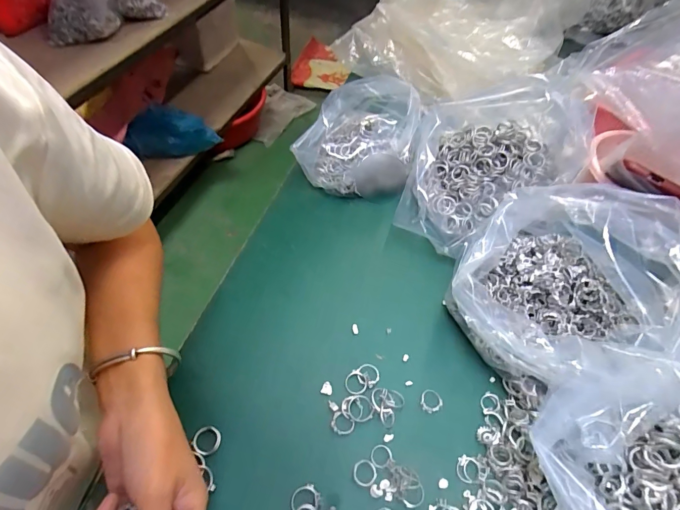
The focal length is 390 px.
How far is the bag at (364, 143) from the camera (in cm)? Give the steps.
Opposite edges: (291, 145), (412, 144)
Physical size ≈ 15.4 cm
Apparent size = √((412 - 291)² + (145 - 144)²) = 121 px
Depth = focal length × physical size / apparent size = 390 × 15.4 / 121 = 49.6 cm
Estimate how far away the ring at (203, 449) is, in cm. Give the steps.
Opposite edges: (191, 440), (221, 440)
Physical size ≈ 2.5 cm
Apparent size = 221 - 191 = 30 px
Depth = focal length × physical size / apparent size = 390 × 2.5 / 30 = 32.5 cm
